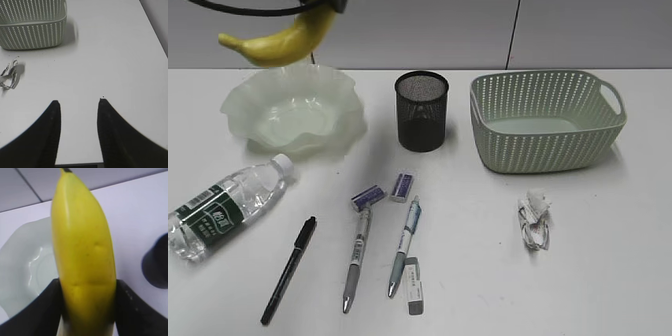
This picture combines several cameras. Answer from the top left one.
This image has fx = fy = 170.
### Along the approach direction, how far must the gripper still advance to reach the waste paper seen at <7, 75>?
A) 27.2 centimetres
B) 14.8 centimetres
A)

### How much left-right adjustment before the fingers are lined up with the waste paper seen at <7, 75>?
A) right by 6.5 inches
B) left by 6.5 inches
B)

